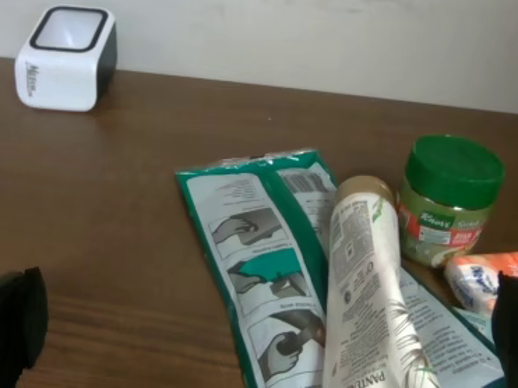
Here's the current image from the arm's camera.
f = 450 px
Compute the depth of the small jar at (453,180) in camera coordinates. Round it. Close to 12 inches.
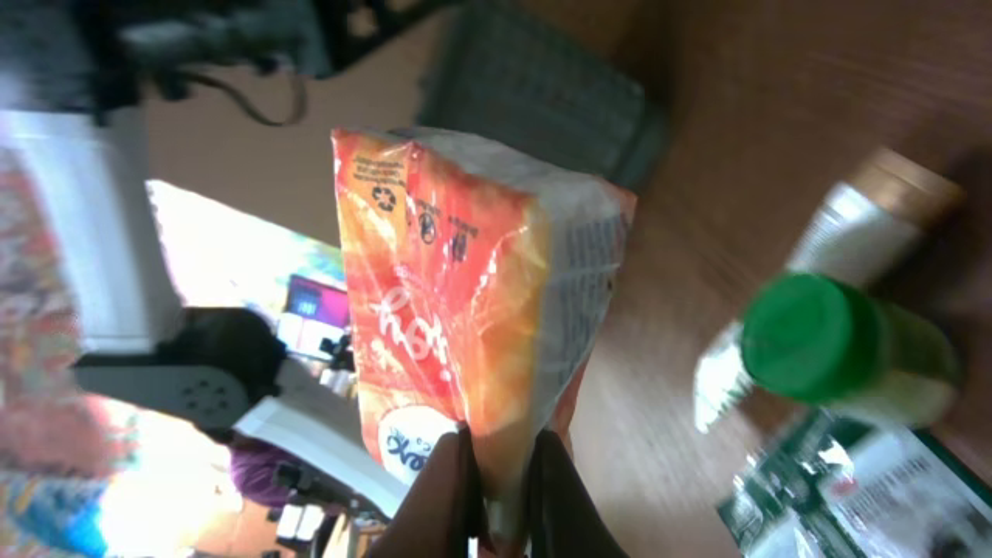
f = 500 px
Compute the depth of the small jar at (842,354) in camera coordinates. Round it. Close to 9 inches.
